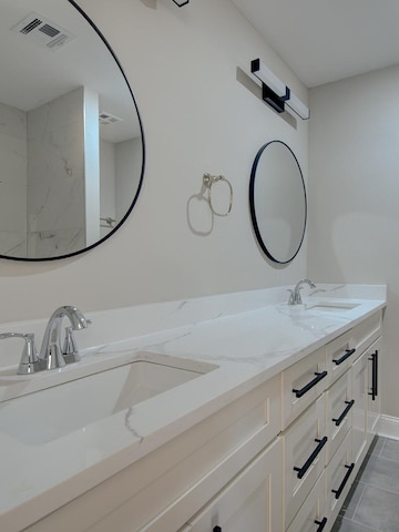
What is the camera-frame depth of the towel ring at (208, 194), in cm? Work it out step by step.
Edges: (217, 175), (217, 216)
Physical span across the line of sight ~ 19.4 cm
Apparent span = 216 - 175 = 41 px
Focal length ~ 330 px
Distance from the camera = focal length * physical span / apparent span = 330 * 19.4 / 41 = 156.1 cm
